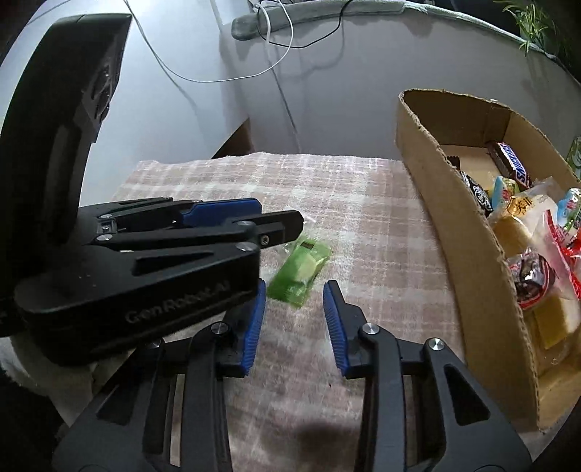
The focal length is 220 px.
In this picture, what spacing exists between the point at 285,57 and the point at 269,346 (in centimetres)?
58.3

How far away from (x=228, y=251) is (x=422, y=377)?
0.076 metres

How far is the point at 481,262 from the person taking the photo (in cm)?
7.0

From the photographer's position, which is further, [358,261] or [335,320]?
[358,261]

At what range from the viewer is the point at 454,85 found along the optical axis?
335 mm

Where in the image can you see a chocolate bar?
(514, 165)

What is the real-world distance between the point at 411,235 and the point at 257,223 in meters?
0.104

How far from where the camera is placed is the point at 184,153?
0.413 metres

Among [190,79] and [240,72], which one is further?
[240,72]

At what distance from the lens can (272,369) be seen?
10.6 cm

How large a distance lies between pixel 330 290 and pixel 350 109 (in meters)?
0.535

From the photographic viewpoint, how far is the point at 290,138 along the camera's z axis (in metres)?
0.635

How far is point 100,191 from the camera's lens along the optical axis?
24.9 centimetres

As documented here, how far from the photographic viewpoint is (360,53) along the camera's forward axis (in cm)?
37.3

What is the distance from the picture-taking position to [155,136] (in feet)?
1.091

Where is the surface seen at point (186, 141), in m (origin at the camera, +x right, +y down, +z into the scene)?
(-0.223, -0.186, 0.410)

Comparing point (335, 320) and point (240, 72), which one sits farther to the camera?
point (240, 72)

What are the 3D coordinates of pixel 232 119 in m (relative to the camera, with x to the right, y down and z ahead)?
(-0.162, -0.300, 0.544)
